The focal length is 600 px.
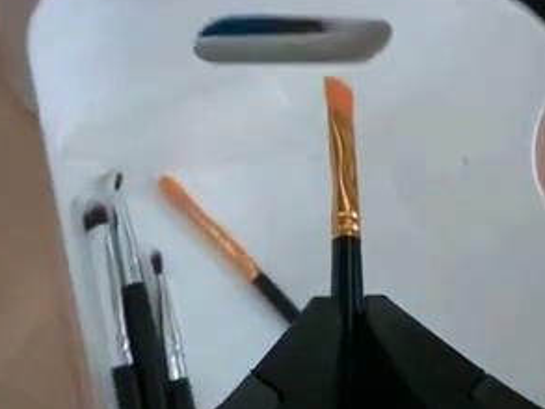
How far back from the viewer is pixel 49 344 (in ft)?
0.55

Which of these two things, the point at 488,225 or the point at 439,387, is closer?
the point at 439,387

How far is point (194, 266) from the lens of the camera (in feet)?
0.61

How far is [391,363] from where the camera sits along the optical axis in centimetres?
8.0

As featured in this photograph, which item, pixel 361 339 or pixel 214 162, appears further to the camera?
pixel 214 162

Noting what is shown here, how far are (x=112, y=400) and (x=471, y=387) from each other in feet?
0.39

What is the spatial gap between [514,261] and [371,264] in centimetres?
4.7

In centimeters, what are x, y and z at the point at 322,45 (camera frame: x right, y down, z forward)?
(1.4, -4.4, 16.9)

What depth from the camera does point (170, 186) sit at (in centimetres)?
19.2

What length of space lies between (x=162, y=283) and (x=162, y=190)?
3.1 centimetres

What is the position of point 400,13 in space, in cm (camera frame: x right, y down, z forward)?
(3.5, -5.2, 16.5)

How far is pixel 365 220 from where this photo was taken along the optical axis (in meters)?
0.21

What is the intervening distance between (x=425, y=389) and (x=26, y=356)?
0.13 m

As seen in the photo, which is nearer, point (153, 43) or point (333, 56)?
point (153, 43)

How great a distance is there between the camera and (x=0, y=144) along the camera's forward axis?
18.8 cm

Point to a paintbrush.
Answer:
(343, 197)

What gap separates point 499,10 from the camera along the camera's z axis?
0.17 m

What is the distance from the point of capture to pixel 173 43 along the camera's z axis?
148 millimetres
